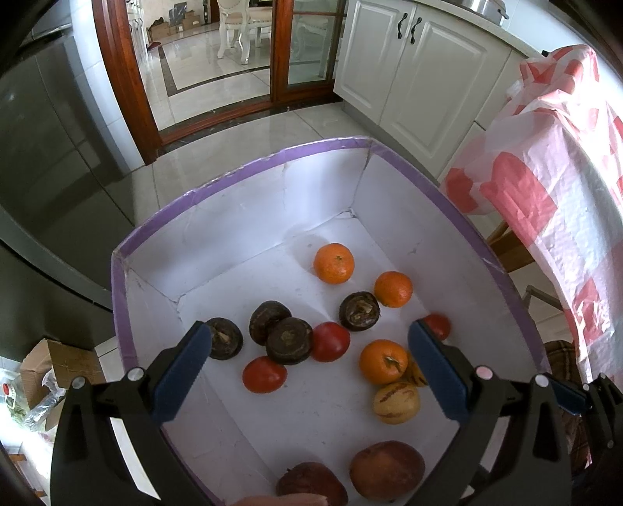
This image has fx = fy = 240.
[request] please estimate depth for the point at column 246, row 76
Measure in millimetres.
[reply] 1367 millimetres
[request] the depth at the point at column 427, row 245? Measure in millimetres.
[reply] 215 millimetres
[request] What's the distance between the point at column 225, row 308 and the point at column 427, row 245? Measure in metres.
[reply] 0.213 metres
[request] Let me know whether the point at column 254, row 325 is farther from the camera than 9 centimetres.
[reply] yes
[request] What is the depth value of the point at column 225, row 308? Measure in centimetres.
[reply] 23.2 centimetres
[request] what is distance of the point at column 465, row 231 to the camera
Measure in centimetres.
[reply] 17.1 centimetres
